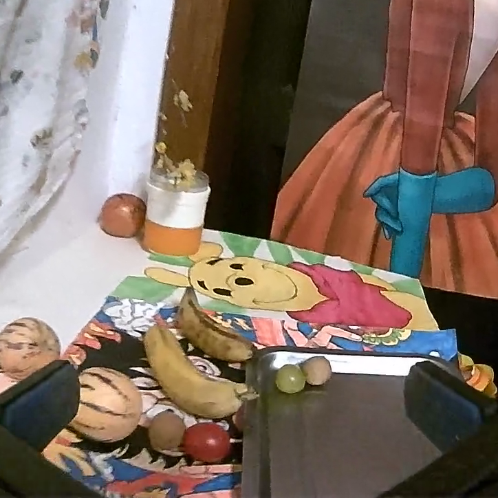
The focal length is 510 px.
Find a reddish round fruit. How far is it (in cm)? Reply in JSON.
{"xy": [203, 439], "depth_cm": 33.0}
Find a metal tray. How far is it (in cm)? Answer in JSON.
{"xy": [341, 439], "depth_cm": 37.5}
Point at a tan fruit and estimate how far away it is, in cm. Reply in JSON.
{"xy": [196, 325], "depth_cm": 47.3}
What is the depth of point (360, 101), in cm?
88.0
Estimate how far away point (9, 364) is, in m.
0.357
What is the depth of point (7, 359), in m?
0.357
